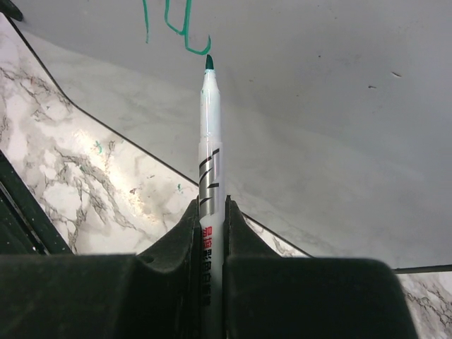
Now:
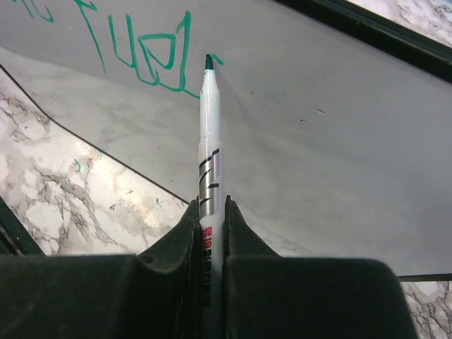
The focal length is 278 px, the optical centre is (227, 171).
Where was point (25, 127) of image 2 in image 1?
[47, 107]
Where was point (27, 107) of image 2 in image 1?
[50, 87]
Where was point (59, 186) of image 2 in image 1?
[79, 167]
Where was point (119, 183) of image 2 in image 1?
[141, 167]
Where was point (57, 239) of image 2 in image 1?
[74, 221]
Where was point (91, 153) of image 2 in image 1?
[113, 136]
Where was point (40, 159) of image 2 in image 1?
[61, 140]
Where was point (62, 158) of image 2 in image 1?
[83, 139]
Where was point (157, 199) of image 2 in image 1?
[179, 185]
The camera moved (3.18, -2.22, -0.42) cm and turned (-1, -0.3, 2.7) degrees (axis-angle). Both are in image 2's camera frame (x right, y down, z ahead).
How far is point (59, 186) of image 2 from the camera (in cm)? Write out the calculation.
In image 1: (79, 167)
Lens distortion: small
Corrected for the turn = (79, 167) rotated by (1, 0.3, -2.7) degrees = (81, 169)
Parallax in x = 81 - 59 = 22 px
Pixels from centre = 81 - 227 = -146 px
Depth = (focal length * move right - pixels from centre * move ahead) / parallax = (278 * 3.18 - (-146) * (-0.42)) / 22 = (884.04 - 61.32) / 22 = 822.72 / 22 = 37.4 cm
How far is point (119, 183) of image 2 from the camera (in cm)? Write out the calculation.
In image 1: (141, 167)
Lens distortion: small
Corrected for the turn = (141, 167) rotated by (1, 0.3, -2.7) degrees = (142, 166)
Parallax in x = 142 - 119 = 23 px
Pixels from centre = 142 - 227 = -85 px
Depth = (focal length * move right - pixels from centre * move ahead) / parallax = (278 * 3.18 - (-85) * (-0.42)) / 23 = (884.04 - 35.7) / 23 = 848.34 / 23 = 36.9 cm
